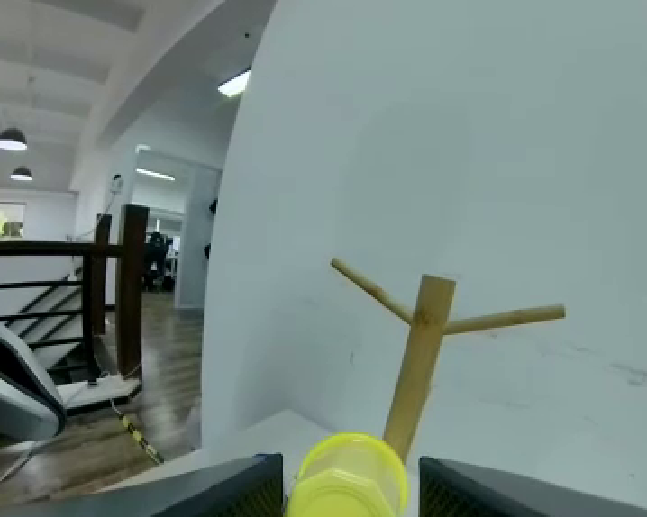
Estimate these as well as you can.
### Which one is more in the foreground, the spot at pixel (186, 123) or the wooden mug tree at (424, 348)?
wooden mug tree at (424, 348)

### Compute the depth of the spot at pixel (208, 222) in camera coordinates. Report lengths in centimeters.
458

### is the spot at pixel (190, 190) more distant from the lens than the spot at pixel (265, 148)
yes

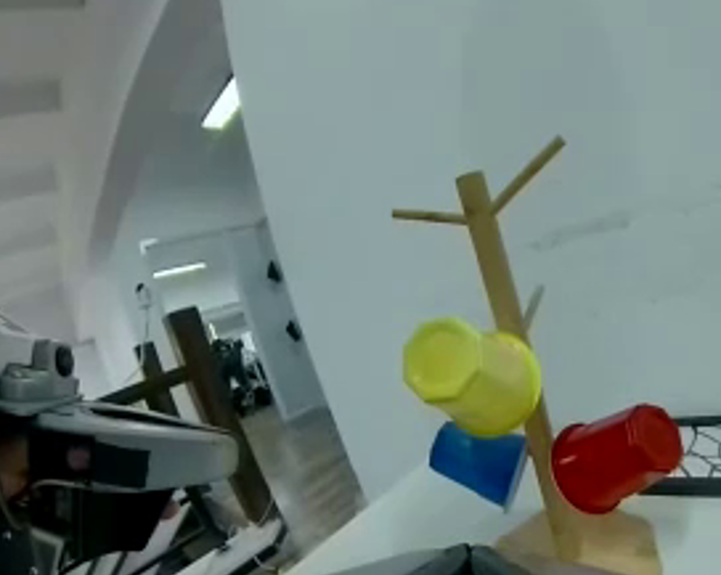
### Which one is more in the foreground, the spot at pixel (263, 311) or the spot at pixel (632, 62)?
spot at pixel (632, 62)

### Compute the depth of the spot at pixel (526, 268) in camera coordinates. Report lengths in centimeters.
53

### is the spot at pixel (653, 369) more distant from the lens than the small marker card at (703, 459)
yes

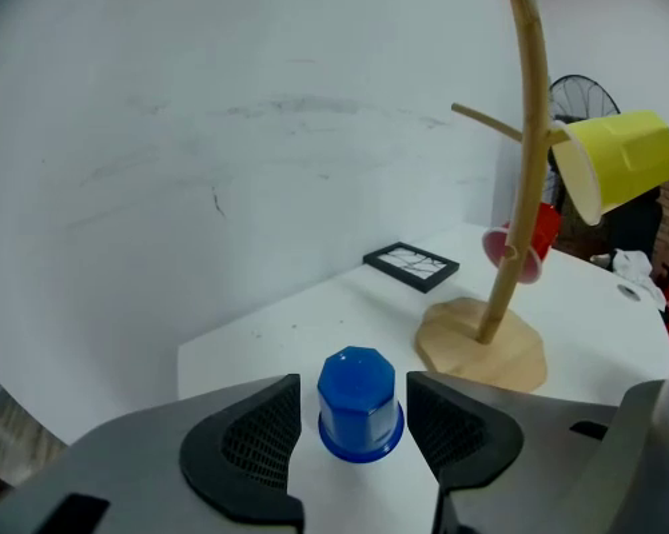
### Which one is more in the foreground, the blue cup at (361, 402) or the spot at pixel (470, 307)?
blue cup at (361, 402)

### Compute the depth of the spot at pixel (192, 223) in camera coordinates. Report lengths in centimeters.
23

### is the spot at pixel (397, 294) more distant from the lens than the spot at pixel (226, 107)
yes

